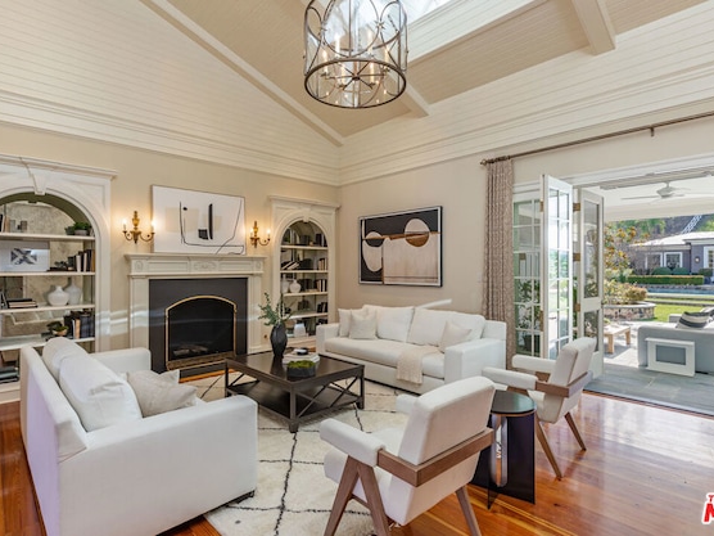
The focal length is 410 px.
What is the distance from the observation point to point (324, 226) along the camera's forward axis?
709 cm

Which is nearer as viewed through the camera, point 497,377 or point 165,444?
point 165,444

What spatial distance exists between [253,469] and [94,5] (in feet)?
17.7

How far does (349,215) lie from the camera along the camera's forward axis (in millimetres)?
7073

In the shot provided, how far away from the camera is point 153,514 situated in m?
2.03

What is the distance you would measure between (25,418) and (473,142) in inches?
212

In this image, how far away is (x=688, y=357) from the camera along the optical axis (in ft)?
17.3

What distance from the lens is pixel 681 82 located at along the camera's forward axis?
3738mm

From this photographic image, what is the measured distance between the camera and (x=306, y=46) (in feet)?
9.04

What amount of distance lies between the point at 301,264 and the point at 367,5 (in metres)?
4.78

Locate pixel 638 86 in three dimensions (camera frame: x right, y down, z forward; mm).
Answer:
(2725, -1753, 3968)

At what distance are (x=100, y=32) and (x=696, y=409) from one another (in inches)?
299

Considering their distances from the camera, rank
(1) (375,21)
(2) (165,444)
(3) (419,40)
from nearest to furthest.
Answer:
1. (2) (165,444)
2. (1) (375,21)
3. (3) (419,40)

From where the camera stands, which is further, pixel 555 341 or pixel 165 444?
pixel 555 341

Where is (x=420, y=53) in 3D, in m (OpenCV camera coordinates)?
(0.77, -2.60, 4.93)

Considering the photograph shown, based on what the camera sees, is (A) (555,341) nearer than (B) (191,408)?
No

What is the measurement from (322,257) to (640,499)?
5.51 meters

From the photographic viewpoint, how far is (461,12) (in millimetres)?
4464

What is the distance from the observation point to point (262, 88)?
6.10 metres

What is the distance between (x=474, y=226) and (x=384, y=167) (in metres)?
1.89

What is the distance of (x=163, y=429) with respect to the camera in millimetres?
2040

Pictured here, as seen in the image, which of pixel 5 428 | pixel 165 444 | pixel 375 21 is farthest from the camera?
pixel 5 428

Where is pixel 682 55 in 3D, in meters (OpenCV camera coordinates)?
(2.94, -1.92, 3.71)
